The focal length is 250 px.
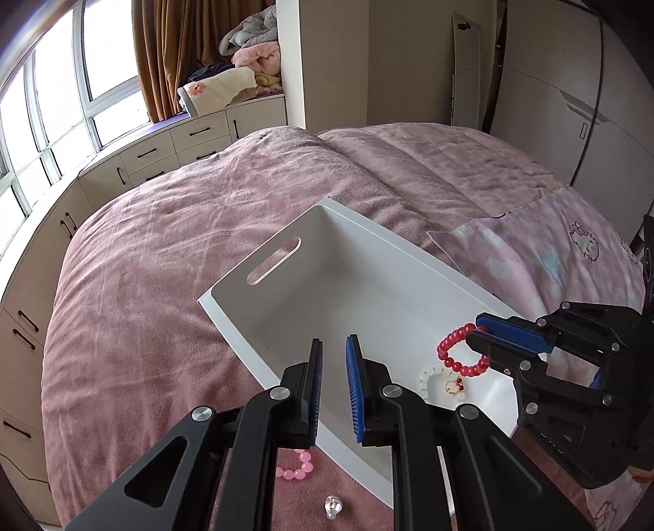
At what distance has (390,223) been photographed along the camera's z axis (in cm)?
34.9

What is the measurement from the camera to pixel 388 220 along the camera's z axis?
13.81 inches

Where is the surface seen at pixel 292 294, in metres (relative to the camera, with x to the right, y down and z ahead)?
(-0.049, 0.017, 0.325)

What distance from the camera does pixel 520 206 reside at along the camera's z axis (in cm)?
48.8

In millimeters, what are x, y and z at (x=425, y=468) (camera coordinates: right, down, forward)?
(24, 46, 46)

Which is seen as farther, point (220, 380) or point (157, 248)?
point (157, 248)

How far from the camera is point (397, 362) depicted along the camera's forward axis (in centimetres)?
26.6

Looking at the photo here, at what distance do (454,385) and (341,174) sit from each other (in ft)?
1.238

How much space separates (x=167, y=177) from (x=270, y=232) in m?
0.442

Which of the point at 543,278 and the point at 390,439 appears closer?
the point at 390,439

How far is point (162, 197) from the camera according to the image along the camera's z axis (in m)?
0.491

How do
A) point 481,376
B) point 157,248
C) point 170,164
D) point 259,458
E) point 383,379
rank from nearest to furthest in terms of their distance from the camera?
point 259,458
point 383,379
point 481,376
point 157,248
point 170,164

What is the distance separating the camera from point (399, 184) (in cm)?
48.7

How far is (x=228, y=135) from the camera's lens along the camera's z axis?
4.122 feet

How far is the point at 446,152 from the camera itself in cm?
66.4

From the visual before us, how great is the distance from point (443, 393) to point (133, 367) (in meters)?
0.398

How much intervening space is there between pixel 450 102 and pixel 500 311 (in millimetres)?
2039

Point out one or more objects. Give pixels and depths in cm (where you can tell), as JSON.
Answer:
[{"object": "clear ornament", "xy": [332, 507]}, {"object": "pale Hello Kitty pillow", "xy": [552, 245]}, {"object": "red bead bracelet", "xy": [454, 347]}, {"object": "white storage bin", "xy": [286, 311], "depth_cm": 32.0}, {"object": "pink bead bracelet", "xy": [298, 473]}]
